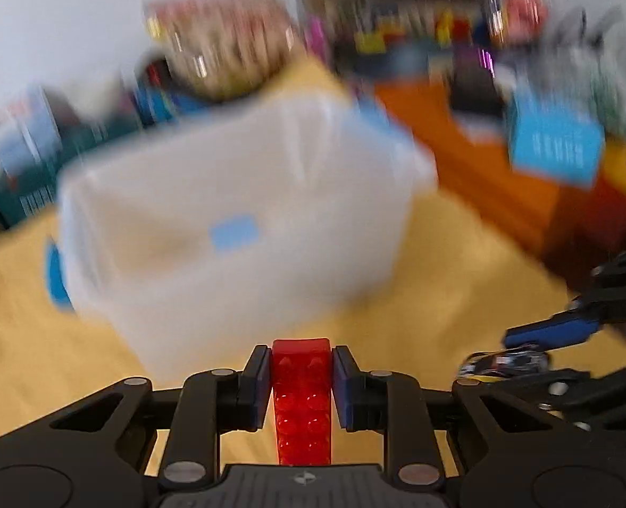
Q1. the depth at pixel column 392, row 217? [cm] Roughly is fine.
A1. 31

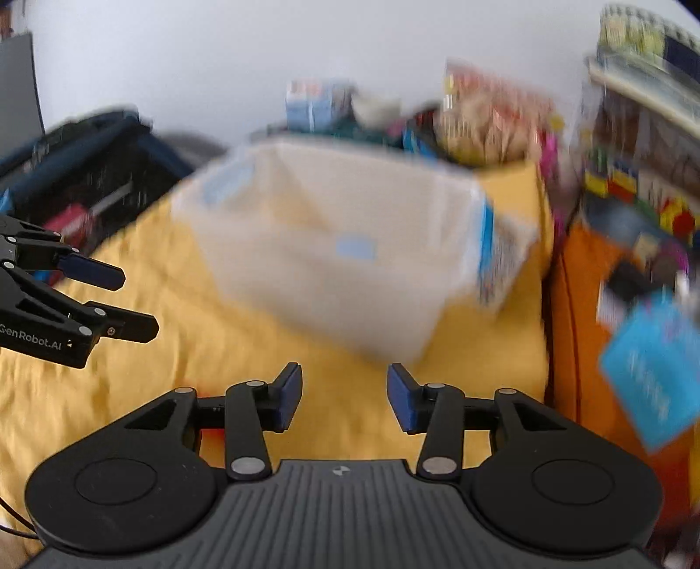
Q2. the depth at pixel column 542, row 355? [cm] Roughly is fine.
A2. 30

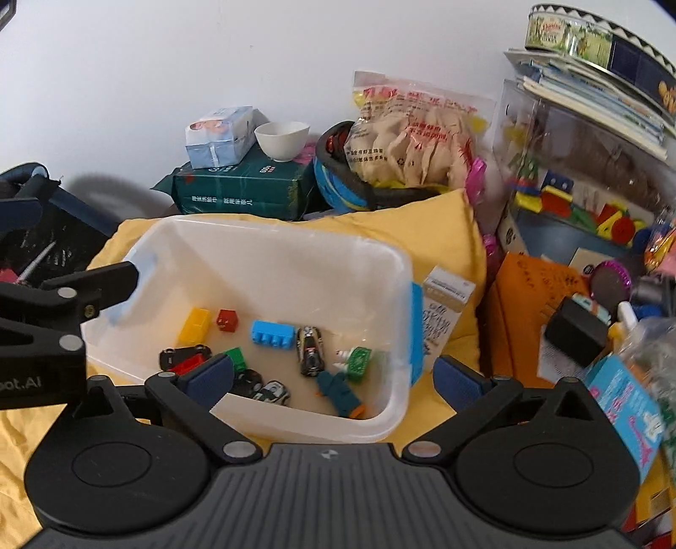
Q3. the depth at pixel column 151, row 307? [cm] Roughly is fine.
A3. 30

